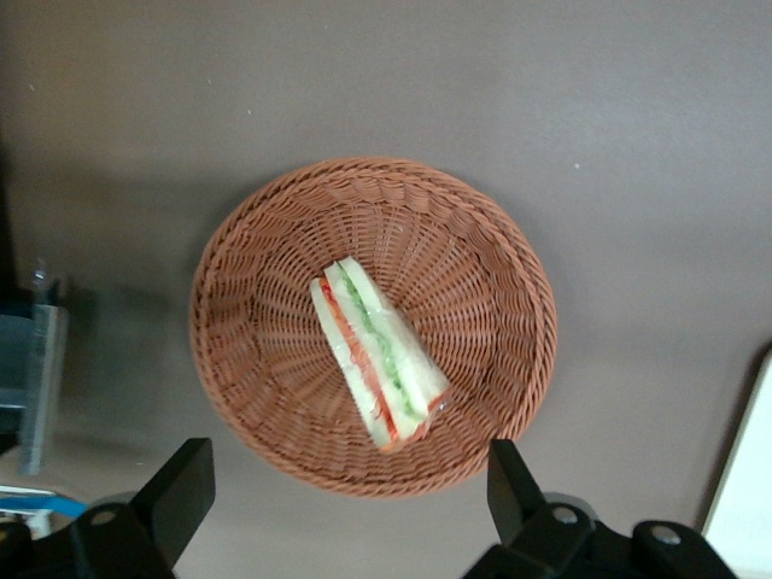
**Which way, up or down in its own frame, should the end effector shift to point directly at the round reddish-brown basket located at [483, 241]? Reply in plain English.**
In the end effector's frame, the vertical direction toward the round reddish-brown basket located at [483, 241] is up.

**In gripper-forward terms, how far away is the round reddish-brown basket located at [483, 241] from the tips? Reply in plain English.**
The forward distance from the fingertips along the approach axis to the round reddish-brown basket located at [483, 241] is 8.3 inches.

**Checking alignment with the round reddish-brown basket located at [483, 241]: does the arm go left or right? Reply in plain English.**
The round reddish-brown basket located at [483, 241] is positioned to the gripper's right.

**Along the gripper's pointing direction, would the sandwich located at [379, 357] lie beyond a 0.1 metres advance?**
Yes

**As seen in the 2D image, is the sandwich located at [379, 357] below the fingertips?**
No.

